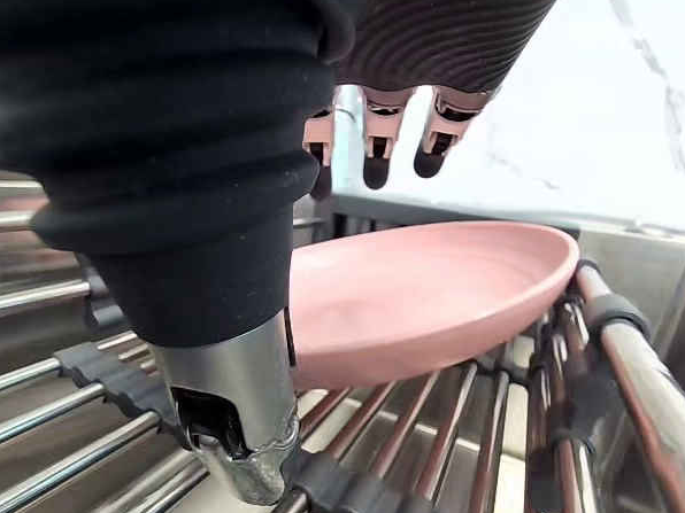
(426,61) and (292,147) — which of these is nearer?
(292,147)

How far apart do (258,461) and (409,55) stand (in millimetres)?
93

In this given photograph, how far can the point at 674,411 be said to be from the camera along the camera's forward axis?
0.207 ft

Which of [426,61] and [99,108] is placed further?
[426,61]

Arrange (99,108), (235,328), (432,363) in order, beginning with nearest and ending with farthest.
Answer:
(99,108), (235,328), (432,363)

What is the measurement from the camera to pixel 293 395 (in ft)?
0.260

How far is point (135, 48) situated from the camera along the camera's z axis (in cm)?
4.0

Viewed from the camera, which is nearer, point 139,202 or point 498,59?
point 139,202

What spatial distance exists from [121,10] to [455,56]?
0.067m

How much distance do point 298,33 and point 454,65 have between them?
4.8 cm

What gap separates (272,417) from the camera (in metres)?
0.072

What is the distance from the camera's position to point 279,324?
0.070 m

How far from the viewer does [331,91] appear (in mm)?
63

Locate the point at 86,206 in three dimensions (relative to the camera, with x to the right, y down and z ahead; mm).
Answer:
(-34, -7, 47)

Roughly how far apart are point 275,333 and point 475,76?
0.080m

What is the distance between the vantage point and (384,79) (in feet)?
0.296

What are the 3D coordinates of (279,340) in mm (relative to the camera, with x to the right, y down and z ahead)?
(-13, 17, 71)

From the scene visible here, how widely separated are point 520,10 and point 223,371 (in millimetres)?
87

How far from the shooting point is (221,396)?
64 millimetres

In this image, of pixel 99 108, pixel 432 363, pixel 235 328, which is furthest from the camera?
pixel 432 363

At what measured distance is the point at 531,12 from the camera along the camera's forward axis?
6.9 centimetres

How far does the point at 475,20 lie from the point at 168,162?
0.200 feet

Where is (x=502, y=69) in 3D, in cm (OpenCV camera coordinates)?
(4.1, -4.7, 9.1)
